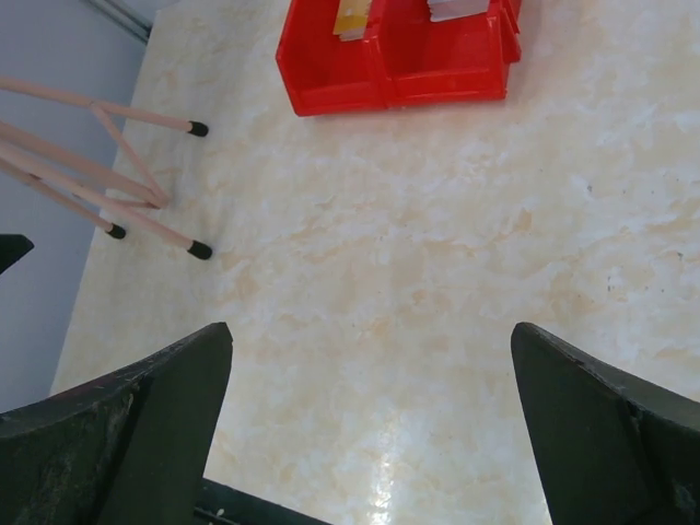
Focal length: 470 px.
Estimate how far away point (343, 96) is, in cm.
48.9
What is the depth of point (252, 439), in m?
0.48
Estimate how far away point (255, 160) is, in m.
0.59
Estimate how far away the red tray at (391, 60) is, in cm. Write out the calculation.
Actual span ~ 24.8 cm
Opposite edges: (277, 57), (520, 57)
Span in the image = 520 - 277 = 243 px
Distance = focal length * actual span / span in the image = 470 * 24.8 / 243 = 48.0 cm
